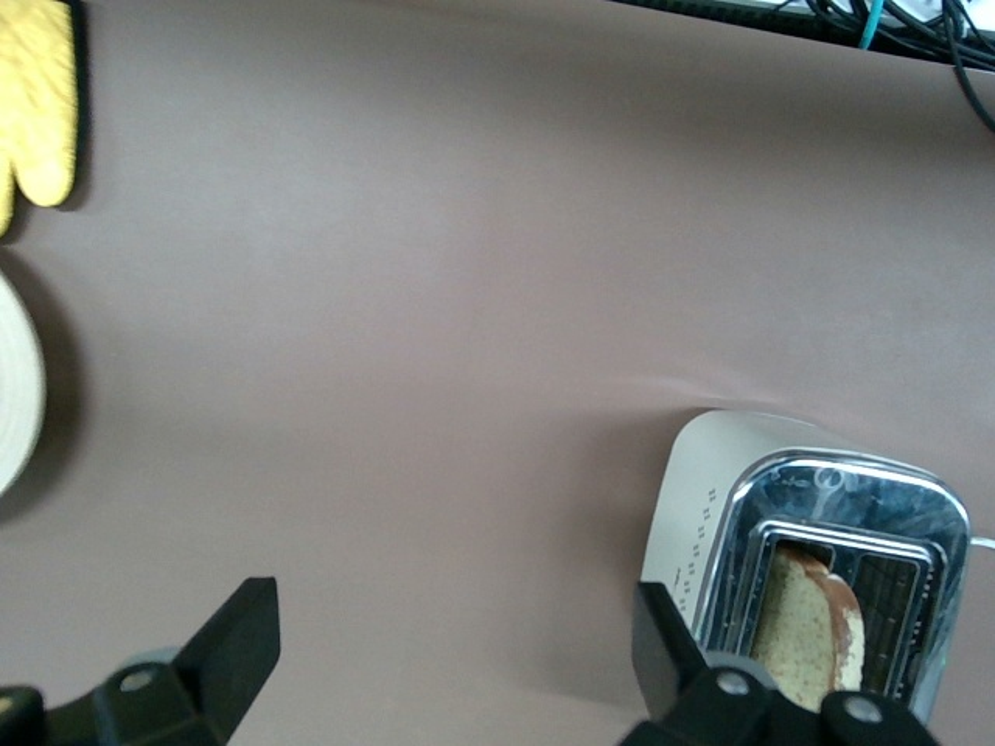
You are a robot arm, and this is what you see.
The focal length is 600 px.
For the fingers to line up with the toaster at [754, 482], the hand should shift 165 mm to the right.
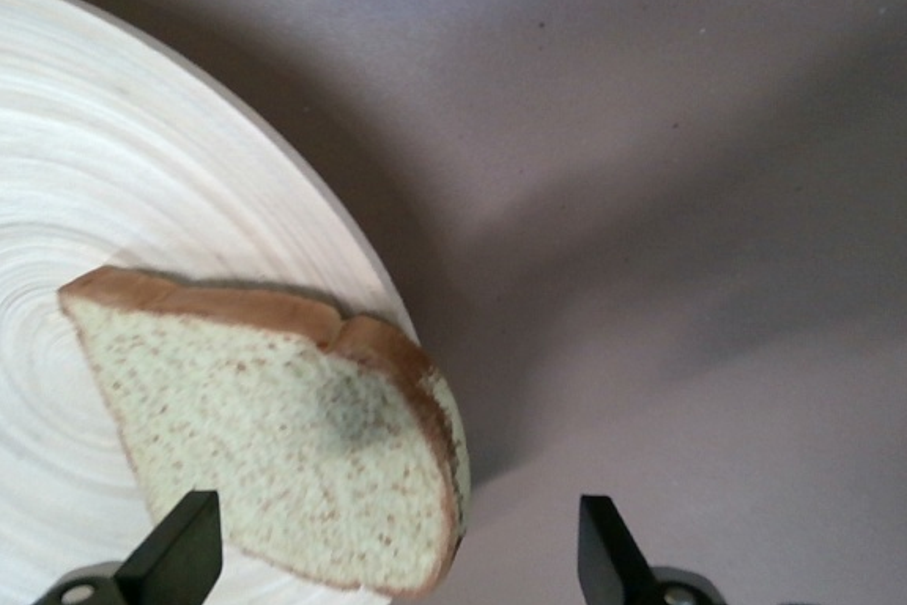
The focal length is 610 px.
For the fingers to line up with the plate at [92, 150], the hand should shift 98 mm to the left.
